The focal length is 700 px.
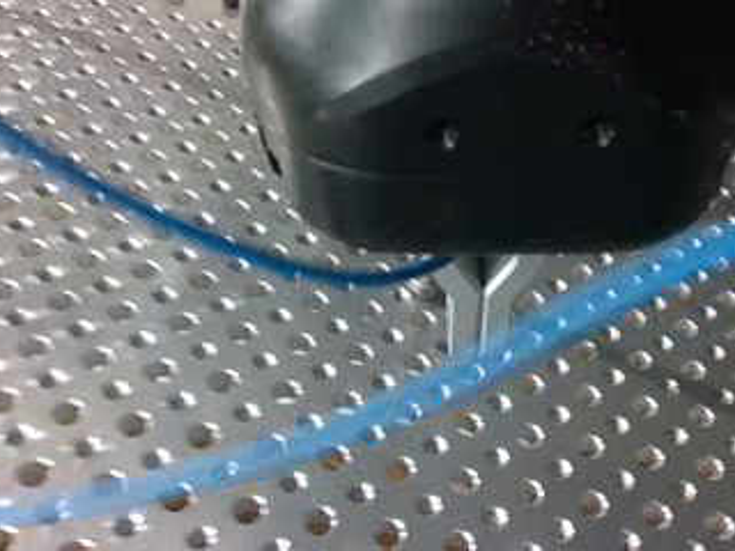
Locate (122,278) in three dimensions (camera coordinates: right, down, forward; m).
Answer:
(-0.085, 0.001, 0.250)

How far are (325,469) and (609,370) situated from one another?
107mm

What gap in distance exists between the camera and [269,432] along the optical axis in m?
0.214

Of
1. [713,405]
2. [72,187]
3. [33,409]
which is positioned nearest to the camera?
[33,409]

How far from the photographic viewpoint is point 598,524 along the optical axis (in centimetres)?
20.3

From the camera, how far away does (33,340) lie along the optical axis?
0.757 feet

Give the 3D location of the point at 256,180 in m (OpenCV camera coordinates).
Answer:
(-0.046, -0.040, 0.297)

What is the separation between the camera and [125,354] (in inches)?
9.02

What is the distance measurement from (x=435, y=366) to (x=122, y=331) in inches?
4.07

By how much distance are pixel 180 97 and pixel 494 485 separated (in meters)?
0.223

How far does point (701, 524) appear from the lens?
0.205 m

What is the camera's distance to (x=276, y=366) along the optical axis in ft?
0.758

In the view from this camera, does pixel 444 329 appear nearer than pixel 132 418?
No

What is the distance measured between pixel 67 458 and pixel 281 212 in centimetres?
12.0

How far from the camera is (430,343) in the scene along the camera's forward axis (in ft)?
0.798

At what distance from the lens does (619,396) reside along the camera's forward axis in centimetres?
23.5

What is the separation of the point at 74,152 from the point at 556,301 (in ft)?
0.661

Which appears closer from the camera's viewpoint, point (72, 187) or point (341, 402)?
point (341, 402)

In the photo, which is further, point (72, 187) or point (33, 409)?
point (72, 187)

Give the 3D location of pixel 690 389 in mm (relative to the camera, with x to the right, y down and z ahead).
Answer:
(114, 40, 239)

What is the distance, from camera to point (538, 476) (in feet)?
0.696

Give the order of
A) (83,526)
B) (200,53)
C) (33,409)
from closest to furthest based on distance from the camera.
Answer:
(83,526) → (33,409) → (200,53)

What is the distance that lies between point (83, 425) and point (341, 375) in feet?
0.254
